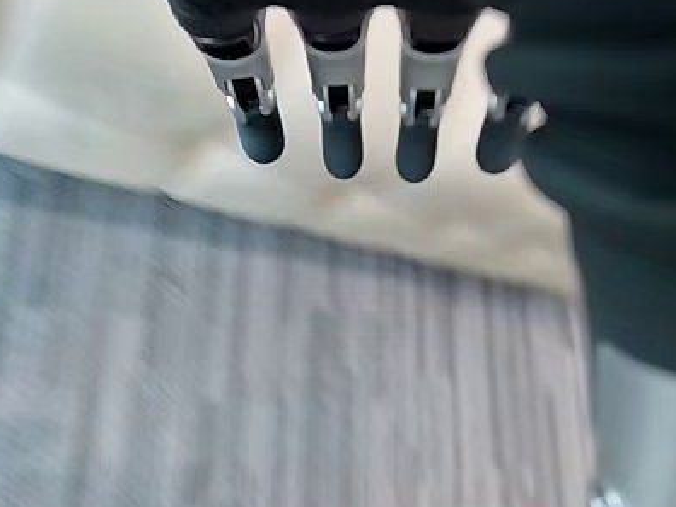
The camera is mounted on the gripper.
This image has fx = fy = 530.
**Question:** distance from point <253, 74> to point <34, 122>? (in cm) A rough figure will do.
**Answer:** Approx. 52 centimetres.

**Question:** Checking: how far is point <34, 122> from my camera right now? (in cm) A rough figure will do.
**Answer:** Approx. 60 centimetres.

**Question:** Could you estimate how far point <253, 74> is from the camera? (in cm) A rough figure will do.
**Answer:** Approx. 16 centimetres.

